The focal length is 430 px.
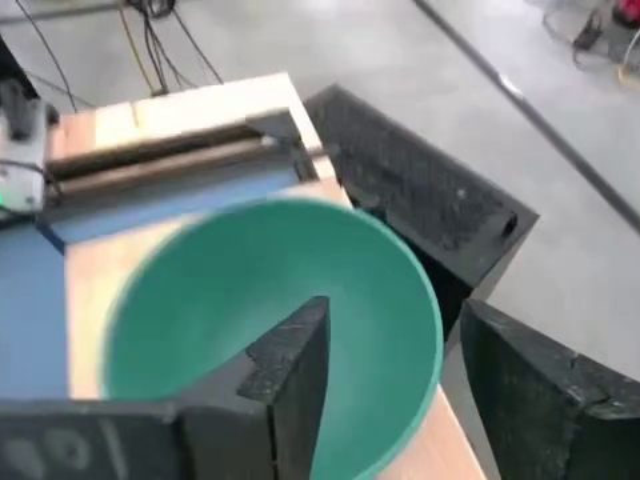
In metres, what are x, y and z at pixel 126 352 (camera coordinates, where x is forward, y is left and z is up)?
(0.200, 0.086, -0.050)

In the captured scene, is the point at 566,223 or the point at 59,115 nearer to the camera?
the point at 59,115

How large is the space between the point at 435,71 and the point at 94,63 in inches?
62.65

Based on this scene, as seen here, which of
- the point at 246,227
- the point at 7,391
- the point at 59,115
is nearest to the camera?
the point at 246,227

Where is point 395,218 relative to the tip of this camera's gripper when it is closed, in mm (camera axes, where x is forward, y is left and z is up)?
(729, -128, 62)

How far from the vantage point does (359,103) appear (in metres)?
1.043

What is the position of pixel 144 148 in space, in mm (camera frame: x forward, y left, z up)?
(562, 218, 114)

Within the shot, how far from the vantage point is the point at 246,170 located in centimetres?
55.7

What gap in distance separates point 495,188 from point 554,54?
5.844 ft

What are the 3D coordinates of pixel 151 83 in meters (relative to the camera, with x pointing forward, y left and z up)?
(1.958, 0.732, 0.685)

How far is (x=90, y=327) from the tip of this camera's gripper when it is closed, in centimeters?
24.1

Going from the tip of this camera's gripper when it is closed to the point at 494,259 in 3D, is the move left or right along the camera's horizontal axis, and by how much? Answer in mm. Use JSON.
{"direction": "right", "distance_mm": 305}

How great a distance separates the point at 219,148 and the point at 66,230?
0.651 ft

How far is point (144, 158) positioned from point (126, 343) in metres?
0.411

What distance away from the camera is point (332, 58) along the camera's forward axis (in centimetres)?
213.6

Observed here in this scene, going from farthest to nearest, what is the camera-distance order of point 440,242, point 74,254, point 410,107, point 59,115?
point 410,107 → point 440,242 → point 59,115 → point 74,254

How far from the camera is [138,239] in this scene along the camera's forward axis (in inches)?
12.41

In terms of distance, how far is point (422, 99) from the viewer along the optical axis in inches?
76.72

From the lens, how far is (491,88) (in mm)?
1995

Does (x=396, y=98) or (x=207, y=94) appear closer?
(x=207, y=94)

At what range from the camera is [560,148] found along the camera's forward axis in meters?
1.757

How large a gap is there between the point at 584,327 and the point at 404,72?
1.405m

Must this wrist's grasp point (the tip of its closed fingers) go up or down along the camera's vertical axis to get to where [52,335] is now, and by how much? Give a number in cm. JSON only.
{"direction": "down", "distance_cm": 7.5}

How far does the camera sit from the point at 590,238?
1486 mm

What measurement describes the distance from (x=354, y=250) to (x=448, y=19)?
2.569 meters

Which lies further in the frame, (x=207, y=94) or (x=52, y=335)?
(x=207, y=94)

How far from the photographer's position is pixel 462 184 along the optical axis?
2.900 feet
